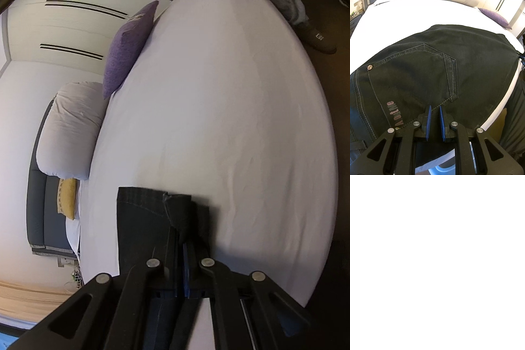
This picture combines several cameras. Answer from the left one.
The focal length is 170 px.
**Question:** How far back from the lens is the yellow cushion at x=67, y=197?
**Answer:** 44.7 inches.

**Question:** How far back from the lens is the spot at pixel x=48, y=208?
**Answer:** 54.8 inches.

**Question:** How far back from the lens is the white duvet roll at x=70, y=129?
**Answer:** 27.3 inches.

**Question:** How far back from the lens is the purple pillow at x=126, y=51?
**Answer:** 16.2 inches.

